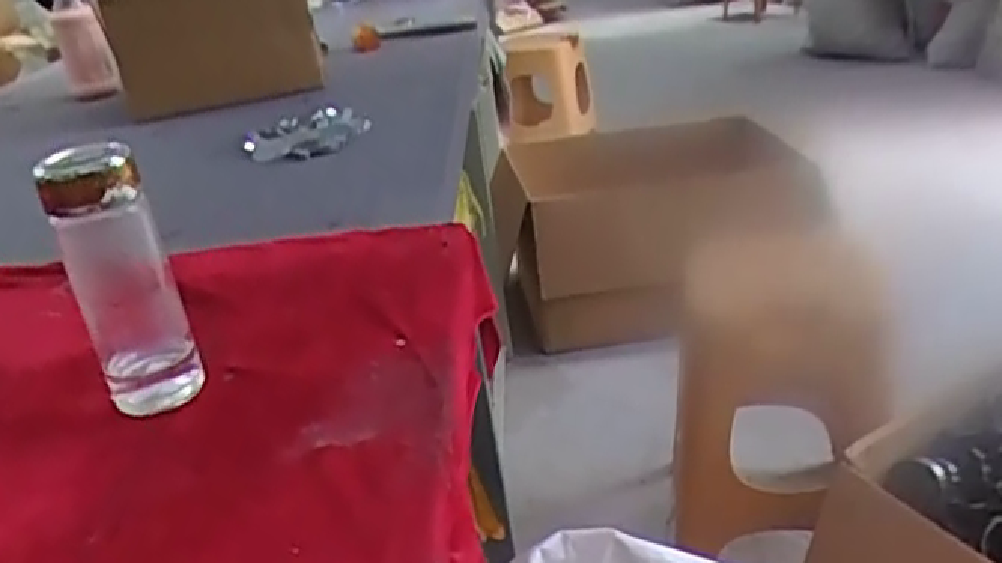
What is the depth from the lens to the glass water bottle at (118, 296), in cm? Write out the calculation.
Opposite edges: (78, 144), (166, 412)
Real size across the view ≈ 20.4 cm
Size in pixels = √((166 − 78)² + (412 − 144)²) = 282 px
Focal length ≈ 930 px
Depth = focal length × real size / size in pixels = 930 × 20.4 / 282 = 67.3 cm
